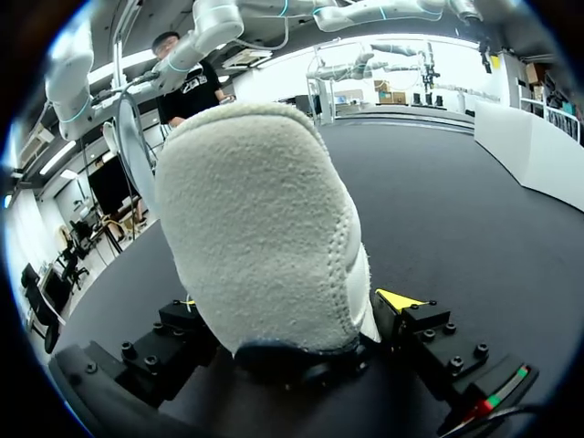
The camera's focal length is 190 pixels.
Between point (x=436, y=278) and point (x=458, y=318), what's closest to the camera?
point (x=458, y=318)

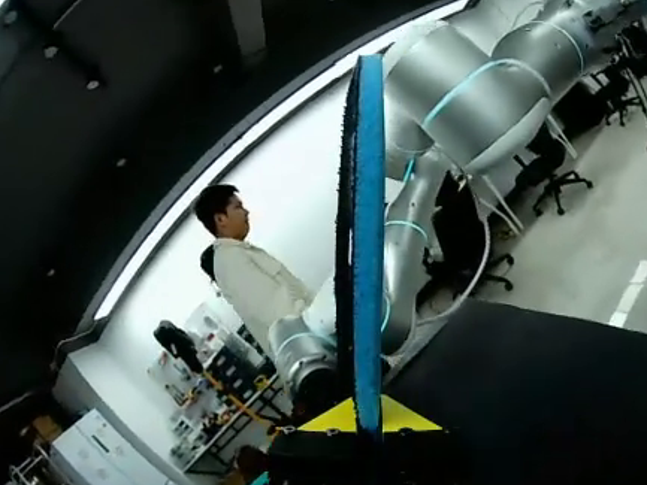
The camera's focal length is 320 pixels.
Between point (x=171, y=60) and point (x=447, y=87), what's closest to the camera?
point (x=447, y=87)

